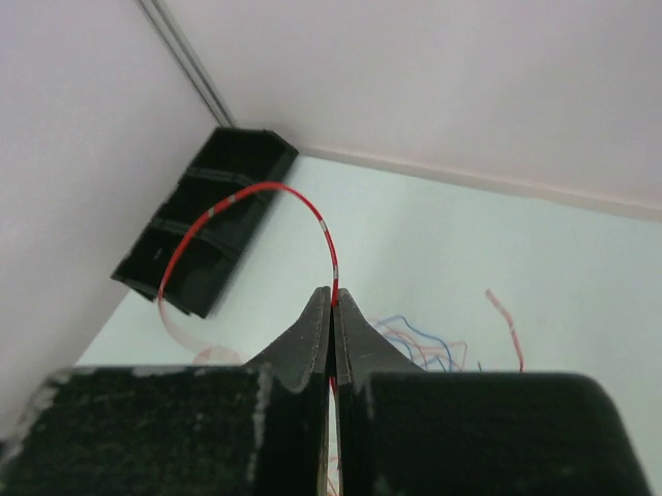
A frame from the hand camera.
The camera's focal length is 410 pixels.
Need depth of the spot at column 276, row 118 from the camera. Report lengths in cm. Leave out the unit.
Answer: 81.0
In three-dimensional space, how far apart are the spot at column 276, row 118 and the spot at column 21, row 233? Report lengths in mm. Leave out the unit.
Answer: 479
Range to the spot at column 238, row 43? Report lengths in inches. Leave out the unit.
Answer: 26.7
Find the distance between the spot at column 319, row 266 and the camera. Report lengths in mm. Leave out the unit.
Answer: 664
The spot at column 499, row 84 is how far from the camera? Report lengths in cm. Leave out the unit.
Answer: 51.6
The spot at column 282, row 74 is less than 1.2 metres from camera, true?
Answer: yes
